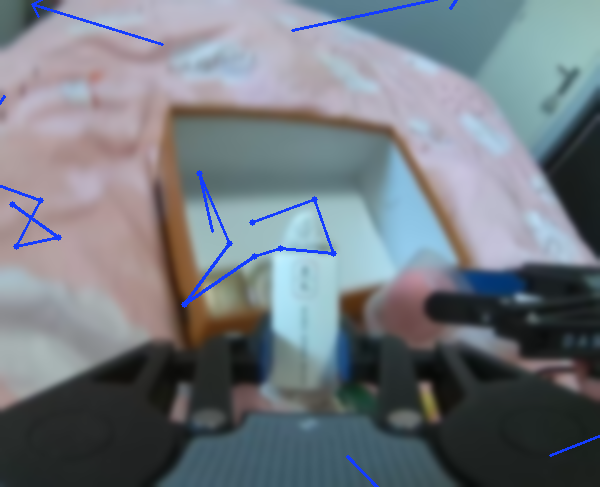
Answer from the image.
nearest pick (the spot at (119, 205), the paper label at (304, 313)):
paper label at (304, 313)
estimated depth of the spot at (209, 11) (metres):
0.597
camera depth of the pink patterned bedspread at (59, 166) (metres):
0.275
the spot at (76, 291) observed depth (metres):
0.207
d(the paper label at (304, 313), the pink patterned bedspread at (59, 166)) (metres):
0.310
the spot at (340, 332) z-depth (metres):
0.129
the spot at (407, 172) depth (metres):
0.419
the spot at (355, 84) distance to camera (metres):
0.772
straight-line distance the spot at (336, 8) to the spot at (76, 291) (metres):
2.243
